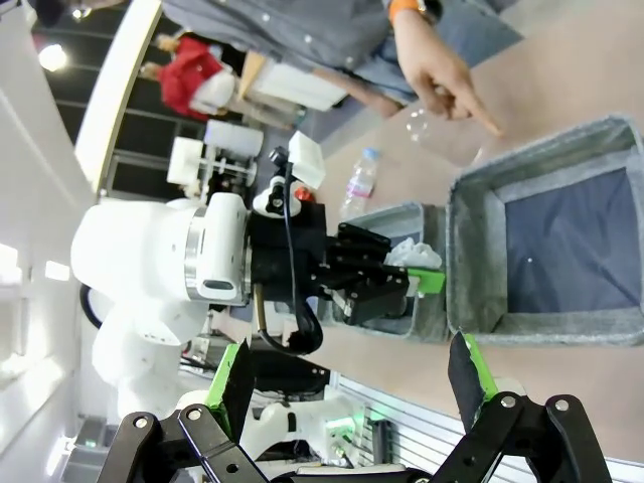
From the viewpoint of this photo, the point at (63, 244) is 3.86m away.
Measured point to point, the point at (66, 314) and the point at (63, 244) are 1.00m apart.
Given the point at (416, 210) and the point at (66, 314), the farther one from the lens is the point at (66, 314).
The point at (101, 405) appears at a camera distance of 4.73m.
